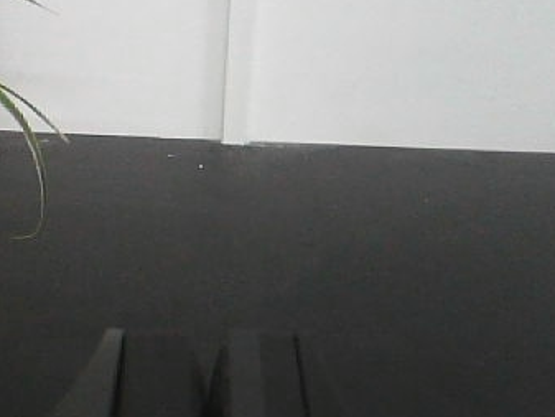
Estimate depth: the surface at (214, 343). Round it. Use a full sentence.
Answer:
In camera coordinates, the surface at (214, 343) has a depth of 48 centimeters.
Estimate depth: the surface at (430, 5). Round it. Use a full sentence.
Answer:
In camera coordinates, the surface at (430, 5) has a depth of 82 centimeters.
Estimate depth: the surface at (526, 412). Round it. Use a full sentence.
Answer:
In camera coordinates, the surface at (526, 412) has a depth of 44 centimeters.
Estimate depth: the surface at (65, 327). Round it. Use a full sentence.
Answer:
In camera coordinates, the surface at (65, 327) has a depth of 48 centimeters.
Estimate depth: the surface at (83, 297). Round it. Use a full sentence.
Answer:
In camera coordinates, the surface at (83, 297) has a depth of 51 centimeters.
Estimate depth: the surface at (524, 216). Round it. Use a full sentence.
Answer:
In camera coordinates, the surface at (524, 216) has a depth of 70 centimeters.
